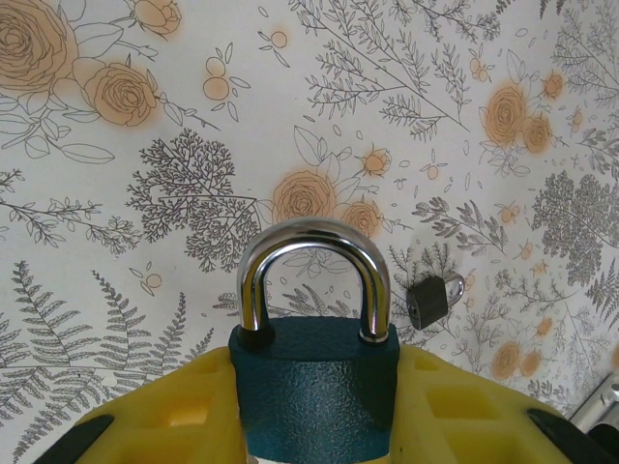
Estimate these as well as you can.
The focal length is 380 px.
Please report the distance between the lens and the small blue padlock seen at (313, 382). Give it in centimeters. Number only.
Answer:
7.9
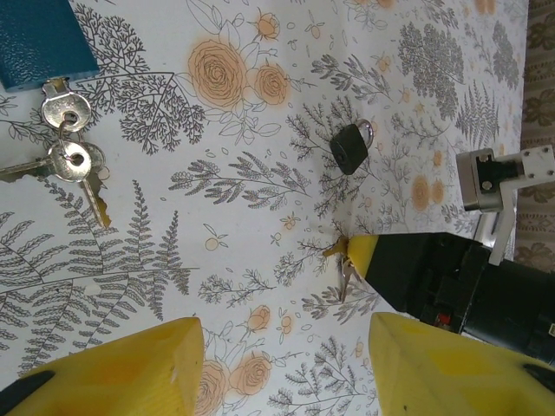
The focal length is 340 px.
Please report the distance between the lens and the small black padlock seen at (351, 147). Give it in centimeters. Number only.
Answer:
27.0
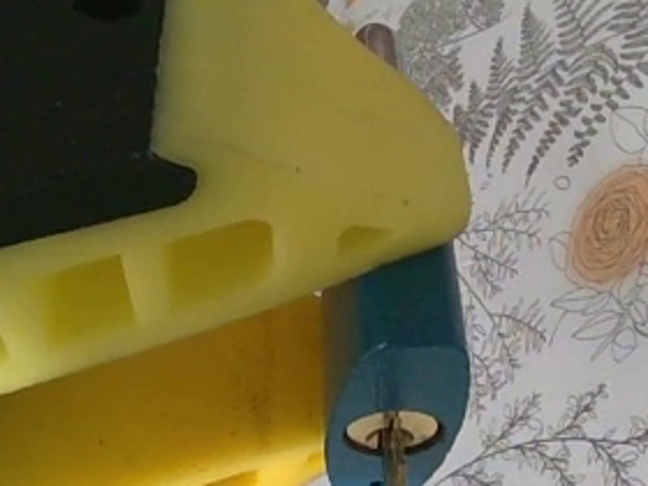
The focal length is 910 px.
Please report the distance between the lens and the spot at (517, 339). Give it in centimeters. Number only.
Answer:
28.2
